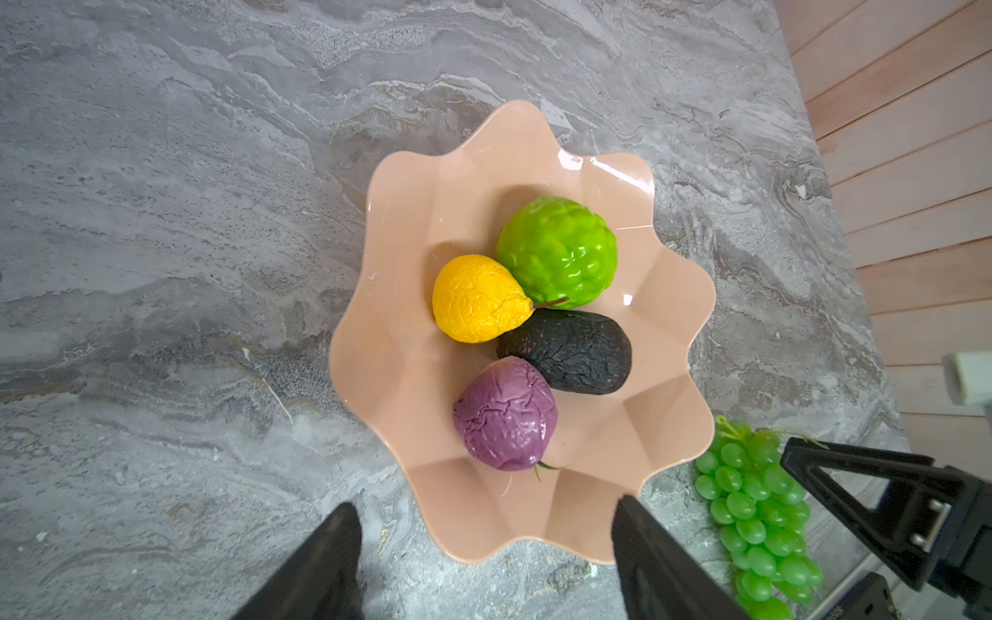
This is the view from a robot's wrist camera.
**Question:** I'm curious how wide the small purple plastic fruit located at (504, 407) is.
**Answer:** Around 51 mm.

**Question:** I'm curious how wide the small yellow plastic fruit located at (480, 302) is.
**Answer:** Around 51 mm.

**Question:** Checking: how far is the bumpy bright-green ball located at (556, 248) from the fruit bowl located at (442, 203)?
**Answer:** Around 77 mm.

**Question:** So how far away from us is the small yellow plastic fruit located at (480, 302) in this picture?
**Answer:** Around 195 mm.

